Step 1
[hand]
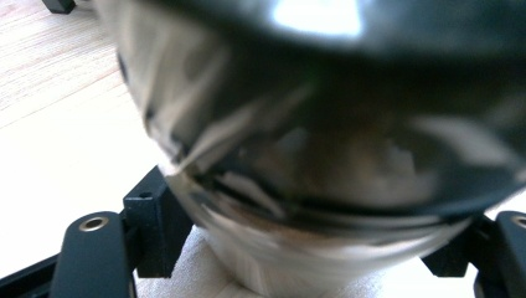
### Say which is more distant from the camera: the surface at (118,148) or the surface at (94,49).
surface at (94,49)

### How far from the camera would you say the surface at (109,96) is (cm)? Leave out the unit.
15.7

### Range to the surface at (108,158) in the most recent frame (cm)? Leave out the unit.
13.4

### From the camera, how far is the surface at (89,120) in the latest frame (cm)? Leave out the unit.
14.6

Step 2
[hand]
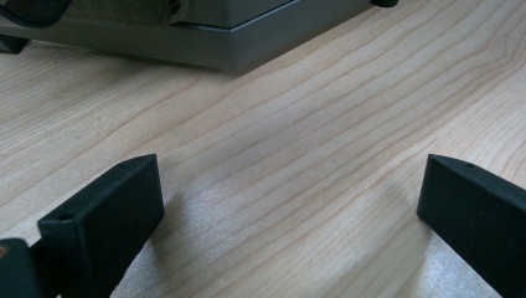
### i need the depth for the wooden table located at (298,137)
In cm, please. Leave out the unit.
12.5

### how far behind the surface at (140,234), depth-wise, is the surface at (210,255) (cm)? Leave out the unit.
2.3

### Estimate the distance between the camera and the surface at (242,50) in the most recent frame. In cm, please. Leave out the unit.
12.1

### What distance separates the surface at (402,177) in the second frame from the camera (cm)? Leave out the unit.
11.5

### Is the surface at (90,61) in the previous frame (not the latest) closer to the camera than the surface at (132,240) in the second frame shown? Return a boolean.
False

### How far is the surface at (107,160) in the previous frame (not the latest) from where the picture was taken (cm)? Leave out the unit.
13.3

